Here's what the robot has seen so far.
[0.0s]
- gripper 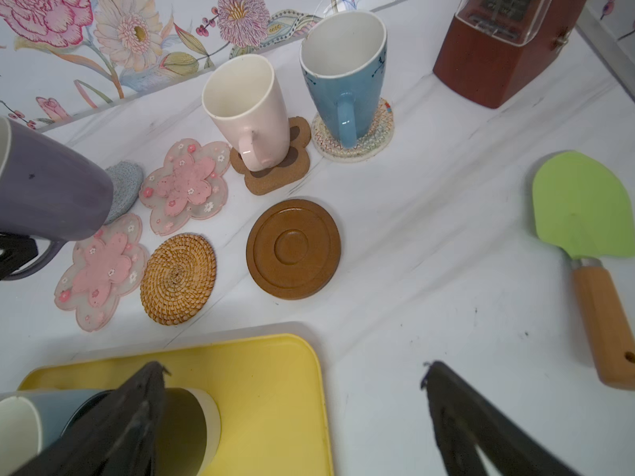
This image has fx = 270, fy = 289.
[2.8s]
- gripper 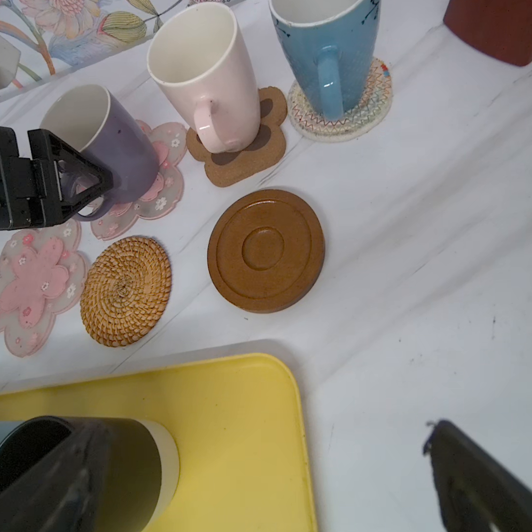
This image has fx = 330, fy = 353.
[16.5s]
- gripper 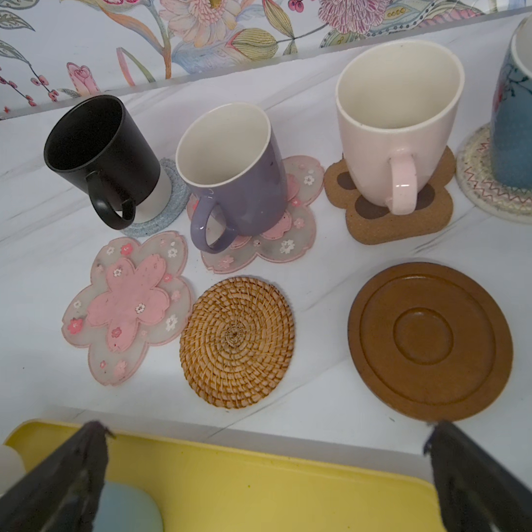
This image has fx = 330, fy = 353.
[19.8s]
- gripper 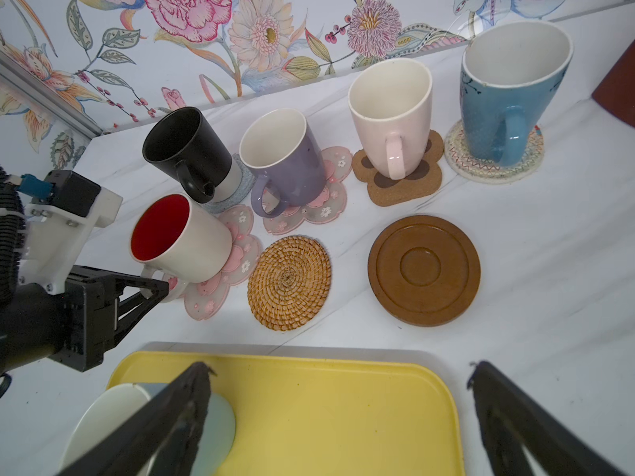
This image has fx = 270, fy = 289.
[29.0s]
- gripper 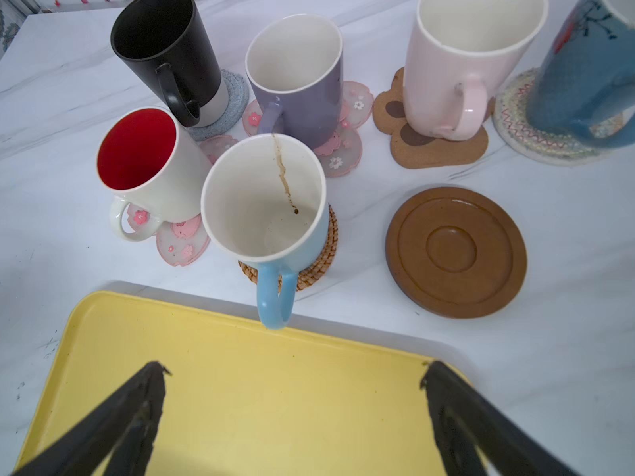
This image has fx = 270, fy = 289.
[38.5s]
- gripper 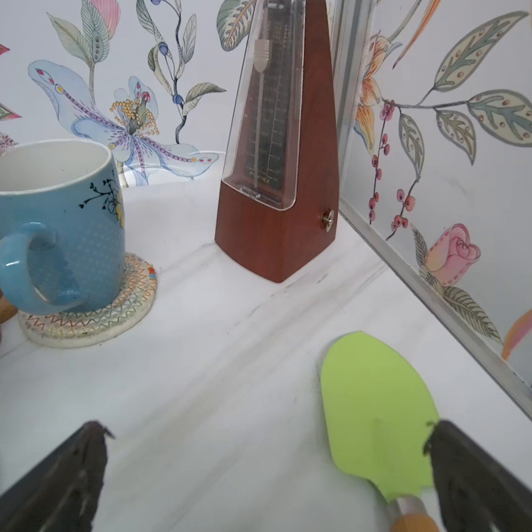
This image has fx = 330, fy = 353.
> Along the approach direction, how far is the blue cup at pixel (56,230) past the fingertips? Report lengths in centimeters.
Close to 12.1 centimeters.
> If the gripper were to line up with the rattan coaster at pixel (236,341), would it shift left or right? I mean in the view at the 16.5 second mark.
My answer: left.
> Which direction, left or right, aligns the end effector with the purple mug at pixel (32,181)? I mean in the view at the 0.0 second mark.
Left, I think.
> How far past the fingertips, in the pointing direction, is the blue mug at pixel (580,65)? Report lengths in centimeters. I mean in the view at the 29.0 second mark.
15.0 centimeters along the approach axis.
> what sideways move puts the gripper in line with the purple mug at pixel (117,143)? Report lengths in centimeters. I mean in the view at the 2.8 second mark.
Around 13.6 centimeters left.
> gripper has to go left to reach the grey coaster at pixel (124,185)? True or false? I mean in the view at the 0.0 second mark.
True.
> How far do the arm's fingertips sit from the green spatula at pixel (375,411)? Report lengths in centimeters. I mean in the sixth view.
The gap is 13.7 centimeters.
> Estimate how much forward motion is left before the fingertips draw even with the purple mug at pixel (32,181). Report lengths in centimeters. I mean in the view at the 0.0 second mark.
Close to 14.3 centimeters.
